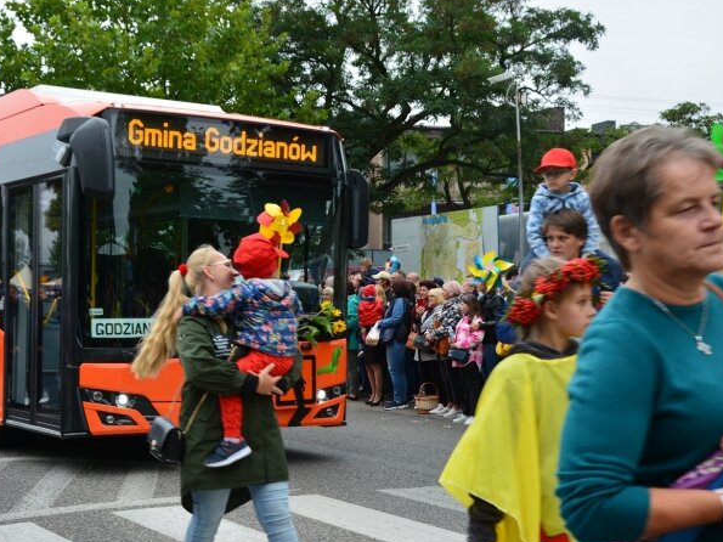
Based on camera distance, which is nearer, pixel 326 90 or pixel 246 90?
pixel 246 90

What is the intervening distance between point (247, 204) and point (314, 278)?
958mm

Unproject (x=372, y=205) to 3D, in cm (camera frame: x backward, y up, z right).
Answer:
(-3498, 201, 34)

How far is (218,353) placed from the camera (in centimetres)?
491

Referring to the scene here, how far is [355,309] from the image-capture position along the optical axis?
684 inches

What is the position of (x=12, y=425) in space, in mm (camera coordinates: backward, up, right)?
(-10413, -1446, -3254)

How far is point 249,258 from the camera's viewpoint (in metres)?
5.14

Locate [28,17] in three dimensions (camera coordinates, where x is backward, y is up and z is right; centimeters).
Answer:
(-2776, 629, -826)

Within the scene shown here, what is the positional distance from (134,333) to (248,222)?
137 centimetres

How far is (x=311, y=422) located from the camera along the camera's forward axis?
32.9 feet

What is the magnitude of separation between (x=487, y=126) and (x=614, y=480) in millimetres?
31591

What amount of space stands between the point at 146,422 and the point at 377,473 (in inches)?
79.2

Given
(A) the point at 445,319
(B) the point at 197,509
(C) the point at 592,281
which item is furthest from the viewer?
(A) the point at 445,319

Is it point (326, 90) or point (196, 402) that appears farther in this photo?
point (326, 90)

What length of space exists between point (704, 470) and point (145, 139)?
8111mm

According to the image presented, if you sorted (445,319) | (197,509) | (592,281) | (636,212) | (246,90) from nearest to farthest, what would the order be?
(636,212) < (592,281) < (197,509) < (445,319) < (246,90)

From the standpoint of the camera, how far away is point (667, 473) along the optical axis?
1.96 m

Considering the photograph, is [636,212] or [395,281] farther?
[395,281]

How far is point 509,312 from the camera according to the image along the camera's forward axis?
3414 millimetres

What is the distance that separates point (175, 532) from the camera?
7051mm

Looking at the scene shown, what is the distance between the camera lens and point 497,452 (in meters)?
3.01

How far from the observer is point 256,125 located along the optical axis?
1016 cm

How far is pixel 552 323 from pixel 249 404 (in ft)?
5.96
